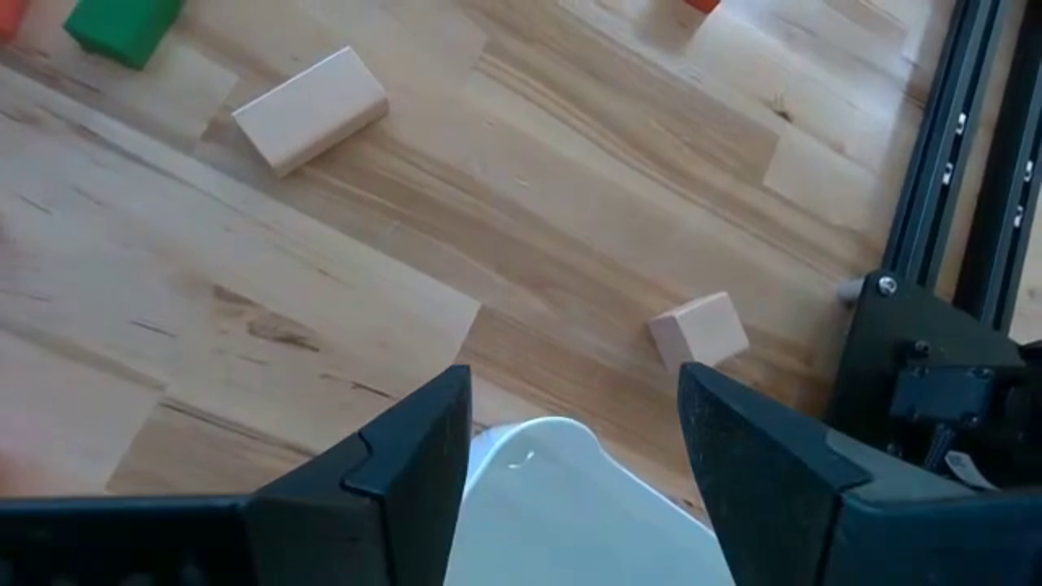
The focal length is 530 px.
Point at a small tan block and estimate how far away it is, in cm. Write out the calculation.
Pixel: (331, 100)
Endpoints: (255, 146), (371, 74)
Apparent size = sqrt((371 - 255)^2 + (146 - 74)^2) = 137 px
Actual size ≈ 6.2 cm
Distance from the camera = focal length * actual size / apparent size = 530 * 6.2 / 137 = 24.0 cm
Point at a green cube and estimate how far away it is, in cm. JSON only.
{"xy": [118, 26], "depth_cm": 22.2}
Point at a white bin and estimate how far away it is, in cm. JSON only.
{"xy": [565, 523], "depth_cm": 24.3}
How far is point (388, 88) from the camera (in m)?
0.260
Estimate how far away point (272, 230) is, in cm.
23.8
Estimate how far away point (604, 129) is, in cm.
28.6
